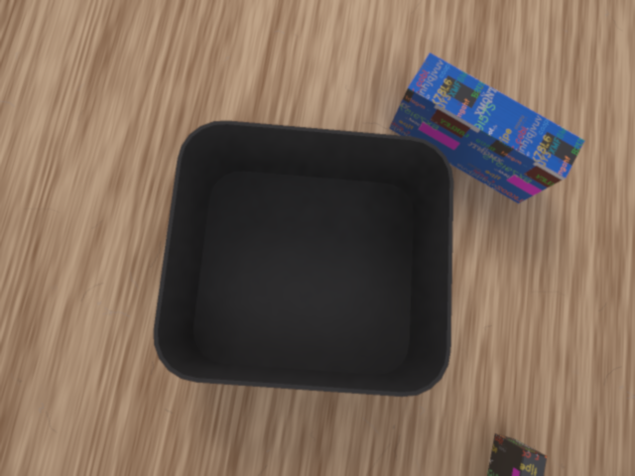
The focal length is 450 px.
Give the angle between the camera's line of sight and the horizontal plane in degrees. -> 79
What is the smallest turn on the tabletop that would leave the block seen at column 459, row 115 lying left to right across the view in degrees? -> 31
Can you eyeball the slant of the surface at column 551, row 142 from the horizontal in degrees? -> 0
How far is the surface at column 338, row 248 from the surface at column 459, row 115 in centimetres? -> 12.4
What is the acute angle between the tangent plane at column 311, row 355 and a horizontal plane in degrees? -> 0
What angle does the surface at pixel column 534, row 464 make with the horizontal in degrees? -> 0
